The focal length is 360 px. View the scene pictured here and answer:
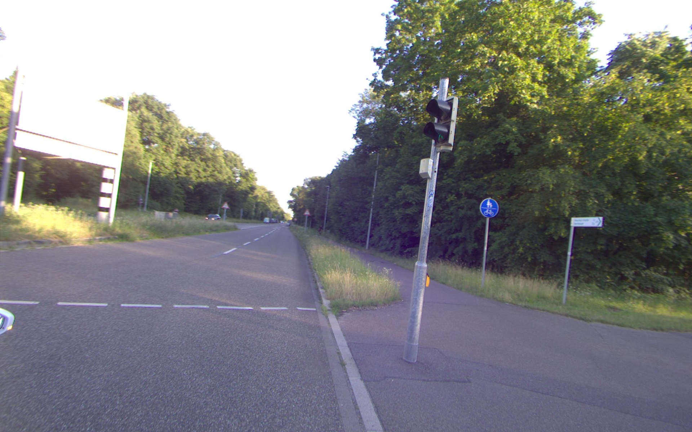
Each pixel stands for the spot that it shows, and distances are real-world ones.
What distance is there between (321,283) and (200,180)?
7757 centimetres

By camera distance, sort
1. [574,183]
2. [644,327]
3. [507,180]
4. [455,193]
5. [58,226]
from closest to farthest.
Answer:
[644,327] < [58,226] < [574,183] < [507,180] < [455,193]

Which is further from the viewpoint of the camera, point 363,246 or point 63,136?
point 363,246

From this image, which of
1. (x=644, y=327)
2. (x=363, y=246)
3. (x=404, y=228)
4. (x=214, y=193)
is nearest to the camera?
(x=644, y=327)

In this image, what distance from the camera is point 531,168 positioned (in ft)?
56.6

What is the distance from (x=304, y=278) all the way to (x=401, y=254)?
14053 millimetres

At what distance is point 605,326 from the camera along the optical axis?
8.49 meters

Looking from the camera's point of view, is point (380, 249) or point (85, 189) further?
point (85, 189)

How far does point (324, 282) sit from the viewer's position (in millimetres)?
9152

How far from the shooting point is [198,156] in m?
79.4

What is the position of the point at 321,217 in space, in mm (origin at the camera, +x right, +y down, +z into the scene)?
(-4925, -1541, 67516)

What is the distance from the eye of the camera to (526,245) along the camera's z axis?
15749 mm

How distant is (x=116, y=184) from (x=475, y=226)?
16247 millimetres

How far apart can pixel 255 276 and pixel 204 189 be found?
75140mm

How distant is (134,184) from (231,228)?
1326 inches

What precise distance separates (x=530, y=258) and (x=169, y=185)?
213 feet

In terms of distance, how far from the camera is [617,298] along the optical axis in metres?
14.0

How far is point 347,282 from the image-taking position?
825 cm

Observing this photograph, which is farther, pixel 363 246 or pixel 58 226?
pixel 363 246

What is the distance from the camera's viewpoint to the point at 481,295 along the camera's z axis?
10.6 meters

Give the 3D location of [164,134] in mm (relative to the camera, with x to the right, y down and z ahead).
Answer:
(-33773, -16159, 65704)

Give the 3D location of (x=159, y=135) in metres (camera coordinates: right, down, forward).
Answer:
(-36.93, -17.10, 69.68)

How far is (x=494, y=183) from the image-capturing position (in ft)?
60.6
